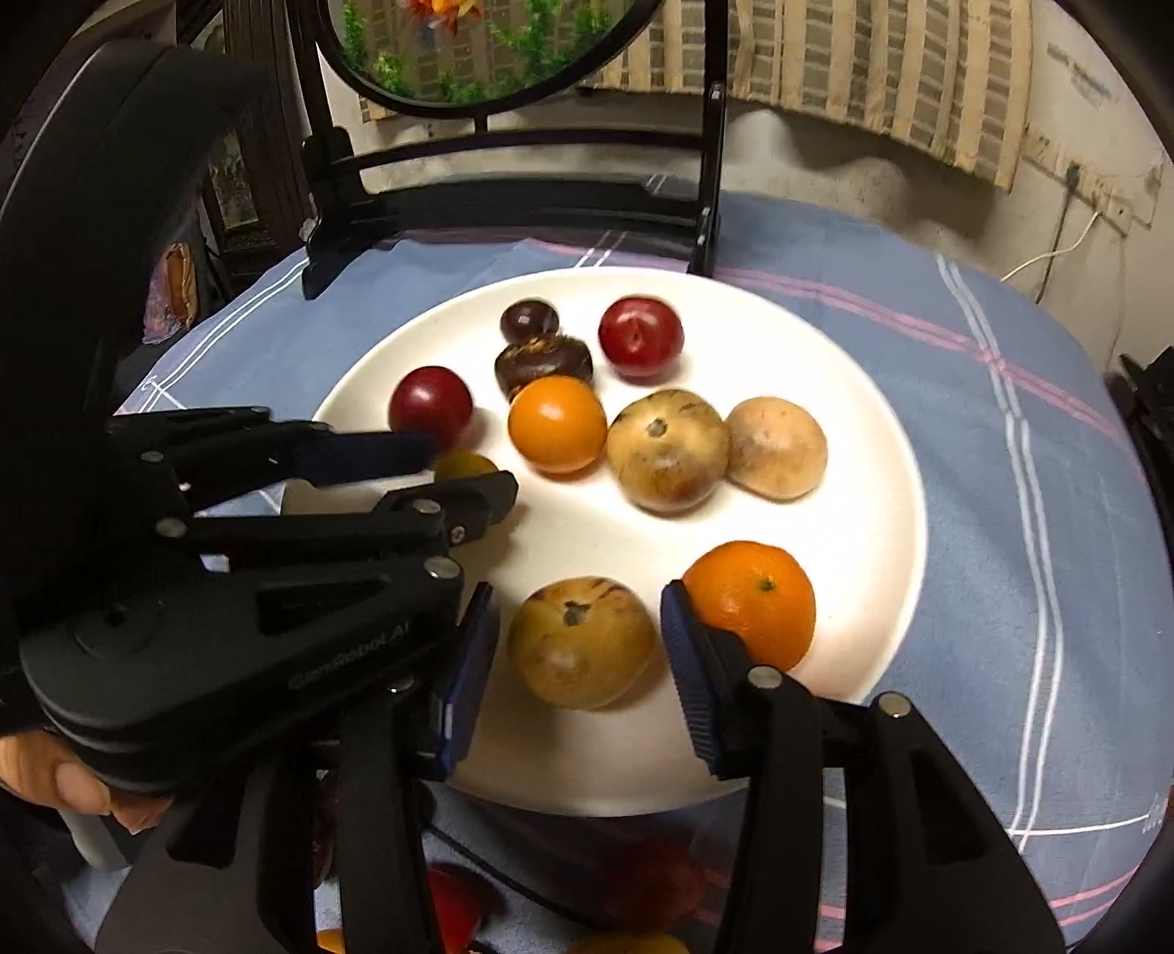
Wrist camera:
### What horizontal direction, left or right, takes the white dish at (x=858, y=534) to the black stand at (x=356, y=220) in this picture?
left

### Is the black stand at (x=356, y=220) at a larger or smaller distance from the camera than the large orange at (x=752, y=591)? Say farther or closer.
farther

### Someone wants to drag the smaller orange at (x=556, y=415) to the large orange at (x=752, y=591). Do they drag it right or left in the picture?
right

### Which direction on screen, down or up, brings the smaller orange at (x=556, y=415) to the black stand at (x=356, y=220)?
up

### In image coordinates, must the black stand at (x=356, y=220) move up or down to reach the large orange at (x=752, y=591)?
down

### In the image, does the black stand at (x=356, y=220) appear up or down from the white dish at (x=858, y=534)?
up

